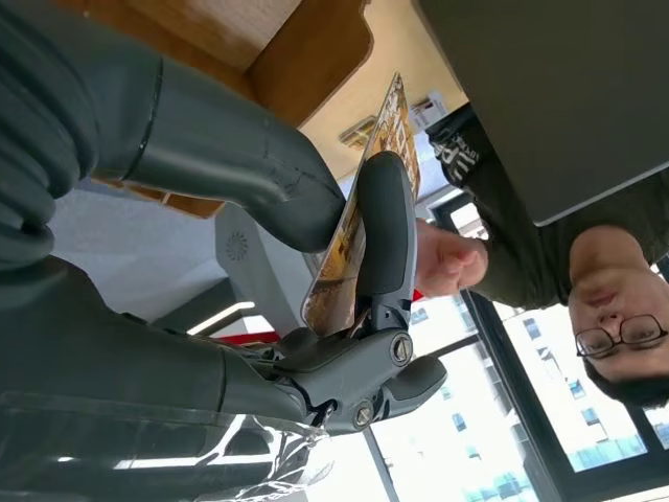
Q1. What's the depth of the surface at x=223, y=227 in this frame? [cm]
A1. 144

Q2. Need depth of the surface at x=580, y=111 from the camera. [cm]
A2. 26

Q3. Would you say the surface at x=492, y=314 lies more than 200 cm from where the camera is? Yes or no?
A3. Yes

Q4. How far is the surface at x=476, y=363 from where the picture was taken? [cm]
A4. 327

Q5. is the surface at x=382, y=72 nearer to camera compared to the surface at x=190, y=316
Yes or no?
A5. Yes

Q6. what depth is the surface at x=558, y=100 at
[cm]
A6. 27

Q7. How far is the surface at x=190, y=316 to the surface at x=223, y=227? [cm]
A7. 207

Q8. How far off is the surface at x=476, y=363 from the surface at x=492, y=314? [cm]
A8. 40

